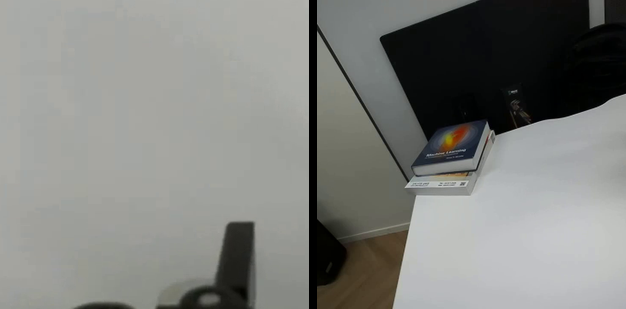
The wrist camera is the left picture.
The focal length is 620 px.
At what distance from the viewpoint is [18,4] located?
9.93 inches

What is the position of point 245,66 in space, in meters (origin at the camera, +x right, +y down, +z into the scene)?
(0.034, -0.033, 0.232)

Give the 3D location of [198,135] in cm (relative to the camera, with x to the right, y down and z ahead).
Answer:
(1.7, -0.7, 23.7)

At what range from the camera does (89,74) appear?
0.25m

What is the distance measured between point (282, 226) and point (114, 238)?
6.6 cm

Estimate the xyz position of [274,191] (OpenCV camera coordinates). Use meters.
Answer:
(0.045, 0.014, 0.231)

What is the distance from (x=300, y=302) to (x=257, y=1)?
0.12 meters

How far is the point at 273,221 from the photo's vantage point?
23.2 centimetres

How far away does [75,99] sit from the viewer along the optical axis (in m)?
0.25

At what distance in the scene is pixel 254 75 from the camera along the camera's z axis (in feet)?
0.76

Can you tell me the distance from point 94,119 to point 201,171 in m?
0.04

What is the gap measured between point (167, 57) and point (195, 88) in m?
0.02

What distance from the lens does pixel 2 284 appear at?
0.26 meters

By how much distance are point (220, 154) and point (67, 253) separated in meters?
0.07

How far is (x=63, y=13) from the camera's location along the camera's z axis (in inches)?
9.76

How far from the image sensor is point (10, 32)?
25.4 cm

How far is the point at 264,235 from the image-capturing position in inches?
9.18
